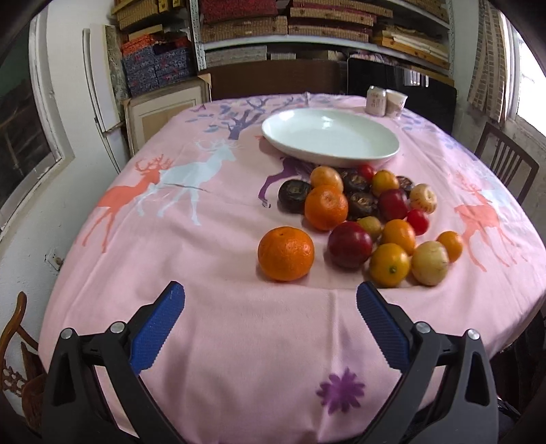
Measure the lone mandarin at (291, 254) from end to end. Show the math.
True span ≈ 4.5 cm
Opposite edges: (257, 254), (314, 254)
Span in the image = 314 − 257 = 57 px
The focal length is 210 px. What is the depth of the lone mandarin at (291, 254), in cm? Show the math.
Depth = focal length × true span / span in the image = 210 × 4.5 / 57 = 16.6 cm
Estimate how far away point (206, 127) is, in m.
0.460
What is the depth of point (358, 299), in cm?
10.8
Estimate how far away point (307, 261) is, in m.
0.161
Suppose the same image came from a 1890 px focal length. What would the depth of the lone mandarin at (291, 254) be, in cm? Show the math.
Depth = focal length × true span / span in the image = 1890 × 4.5 / 57 = 149.2 cm
